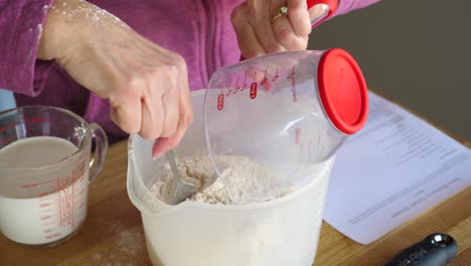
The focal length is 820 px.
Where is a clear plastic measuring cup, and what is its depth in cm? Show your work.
Position in the image: (283, 115)
Opposite edges: (212, 157), (359, 71)
Apparent size = √((359 - 212)² + (157 - 71)²) = 170 px
True size ≈ 14.7 cm
Distance from the camera = focal length · true size / apparent size = 820 · 14.7 / 170 = 70.9 cm
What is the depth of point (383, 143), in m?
0.98
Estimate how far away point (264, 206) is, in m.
0.69
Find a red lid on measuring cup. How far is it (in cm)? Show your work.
Position in the image: (342, 91)
Opposite edges: (332, 49), (353, 132)
Apparent size = √((353 - 332)² + (132 - 49)²) = 86 px
True size ≈ 7.0 cm
Distance from the camera = focal length · true size / apparent size = 820 · 7.0 / 86 = 66.7 cm
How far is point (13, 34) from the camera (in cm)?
68.9
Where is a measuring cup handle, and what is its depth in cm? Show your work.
Position in the image: (98, 150)
Opposite edges: (91, 182), (100, 126)
Apparent size = √((100 - 91)² + (182 - 126)²) = 57 px
True size ≈ 6.1 cm
Distance from the camera = focal length · true size / apparent size = 820 · 6.1 / 57 = 87.8 cm
